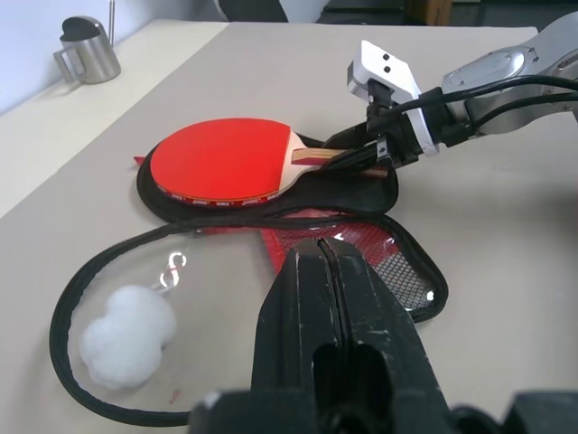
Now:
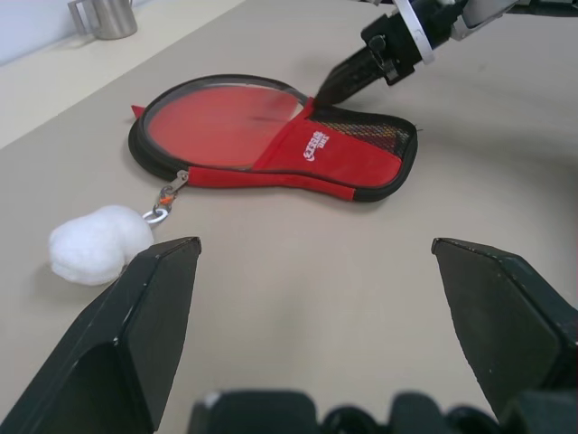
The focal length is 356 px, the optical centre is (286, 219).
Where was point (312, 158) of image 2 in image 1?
moved
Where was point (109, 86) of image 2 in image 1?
[104, 132]
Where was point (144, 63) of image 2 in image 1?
[134, 106]
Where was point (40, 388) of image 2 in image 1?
on the gripper
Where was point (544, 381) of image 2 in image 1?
on the gripper
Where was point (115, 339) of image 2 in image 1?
on the gripper
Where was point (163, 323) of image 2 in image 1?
on the gripper
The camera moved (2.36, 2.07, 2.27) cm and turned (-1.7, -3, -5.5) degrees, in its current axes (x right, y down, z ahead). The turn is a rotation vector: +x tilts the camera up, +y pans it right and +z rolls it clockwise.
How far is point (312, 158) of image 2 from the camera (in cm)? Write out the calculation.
Match in image 1: it moved, so can't triangulate
Depth by eye: about 30.3 cm
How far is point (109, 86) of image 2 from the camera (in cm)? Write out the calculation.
Match in image 1: (104, 132)
Lens distortion: small
Without the rotation = (104, 132) rotated by (1.7, 3, 5.5) degrees = (135, 107)
Disparity in x = 135 - 109 = 26 px
Pixels from centre = 135 - 286 = -151 px
Depth = (focal length * move right - pixels from centre * move ahead) / disparity = (356 * 2.36 - (-151) * 2.27) / 26 = (840.16 - (-342.77)) / 26 = 1182.93 / 26 = 45.5 cm
